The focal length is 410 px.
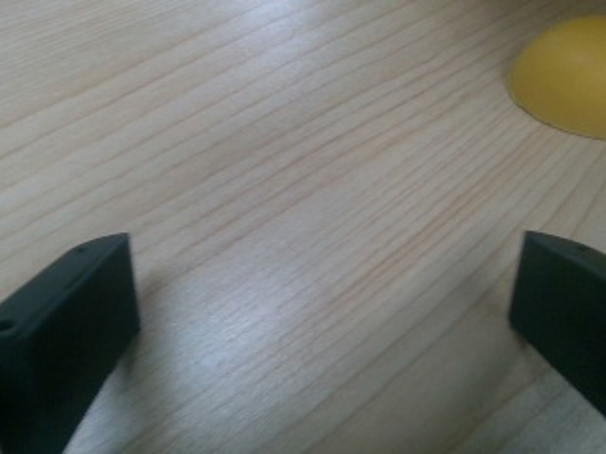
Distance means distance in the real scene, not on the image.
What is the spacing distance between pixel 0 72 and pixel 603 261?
170mm

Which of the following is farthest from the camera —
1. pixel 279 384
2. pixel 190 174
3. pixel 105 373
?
pixel 190 174

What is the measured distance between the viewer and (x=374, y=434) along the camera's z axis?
0.089 m

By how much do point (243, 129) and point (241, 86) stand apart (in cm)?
1.8

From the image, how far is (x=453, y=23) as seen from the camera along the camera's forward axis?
0.493ft

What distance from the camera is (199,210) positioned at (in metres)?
0.110

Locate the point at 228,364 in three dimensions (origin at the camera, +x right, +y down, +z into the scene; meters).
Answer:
(-0.017, 0.032, 0.093)

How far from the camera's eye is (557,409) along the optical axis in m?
0.094

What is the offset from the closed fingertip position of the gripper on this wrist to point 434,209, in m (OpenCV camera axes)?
(0.032, -0.011, 0.002)

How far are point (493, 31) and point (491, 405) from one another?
0.414ft

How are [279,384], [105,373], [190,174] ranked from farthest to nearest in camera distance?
1. [190,174]
2. [279,384]
3. [105,373]

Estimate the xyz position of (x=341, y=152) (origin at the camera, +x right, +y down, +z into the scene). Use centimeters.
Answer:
(1.1, -2.2, 12.2)

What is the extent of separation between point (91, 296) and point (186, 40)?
0.342ft

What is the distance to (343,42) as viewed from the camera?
5.60 inches

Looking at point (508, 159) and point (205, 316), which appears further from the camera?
point (508, 159)

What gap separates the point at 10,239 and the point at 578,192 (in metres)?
0.156

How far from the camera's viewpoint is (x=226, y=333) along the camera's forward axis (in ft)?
0.316

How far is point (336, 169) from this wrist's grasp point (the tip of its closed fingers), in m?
0.024

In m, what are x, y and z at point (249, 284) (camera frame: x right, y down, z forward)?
(-0.014, 0.014, 0.102)

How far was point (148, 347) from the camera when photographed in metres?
0.094

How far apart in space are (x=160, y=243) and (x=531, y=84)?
120mm

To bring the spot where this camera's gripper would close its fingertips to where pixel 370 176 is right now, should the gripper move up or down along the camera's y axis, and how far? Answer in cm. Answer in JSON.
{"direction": "up", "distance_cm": 2.1}

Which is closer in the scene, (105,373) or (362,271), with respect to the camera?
(105,373)

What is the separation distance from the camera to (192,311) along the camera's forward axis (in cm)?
9.8

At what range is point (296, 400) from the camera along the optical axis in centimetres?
9.1

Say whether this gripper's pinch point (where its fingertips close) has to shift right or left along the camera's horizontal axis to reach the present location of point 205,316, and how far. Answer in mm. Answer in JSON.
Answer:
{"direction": "left", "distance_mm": 28}

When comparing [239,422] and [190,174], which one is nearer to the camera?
[239,422]
